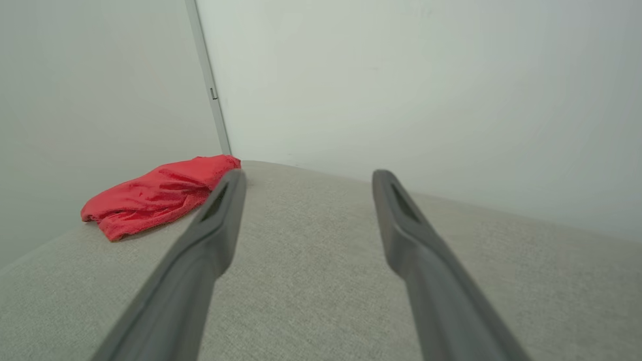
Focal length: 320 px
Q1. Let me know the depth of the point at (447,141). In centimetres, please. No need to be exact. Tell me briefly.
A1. In camera coordinates, the point at (447,141) has a depth of 59 centimetres.

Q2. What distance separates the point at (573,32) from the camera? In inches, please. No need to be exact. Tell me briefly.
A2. The camera sees the point at (573,32) at a depth of 17 inches.

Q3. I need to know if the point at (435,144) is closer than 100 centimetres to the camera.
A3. Yes

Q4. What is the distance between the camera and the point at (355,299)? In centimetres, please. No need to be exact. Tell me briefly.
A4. Looking through the camera, the point at (355,299) is about 29 centimetres away.

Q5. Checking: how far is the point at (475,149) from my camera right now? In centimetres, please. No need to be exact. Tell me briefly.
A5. From the lens, the point at (475,149) is about 57 centimetres away.

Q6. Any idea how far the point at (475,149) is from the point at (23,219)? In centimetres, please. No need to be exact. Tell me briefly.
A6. A string stretched from the point at (475,149) to the point at (23,219) would measure 92 centimetres.

